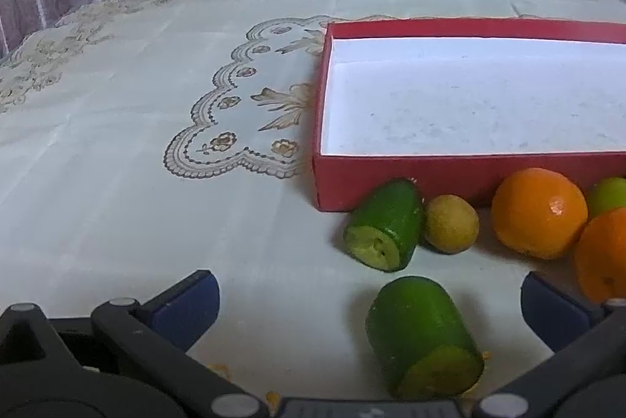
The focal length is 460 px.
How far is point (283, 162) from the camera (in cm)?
26.3
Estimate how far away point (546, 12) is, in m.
0.49
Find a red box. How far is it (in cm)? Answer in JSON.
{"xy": [412, 85], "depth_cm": 33.0}
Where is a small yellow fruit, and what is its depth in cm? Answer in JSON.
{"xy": [450, 218], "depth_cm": 19.4}
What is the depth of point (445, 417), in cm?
5.8
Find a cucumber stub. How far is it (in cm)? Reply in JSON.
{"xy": [426, 352], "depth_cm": 12.8}
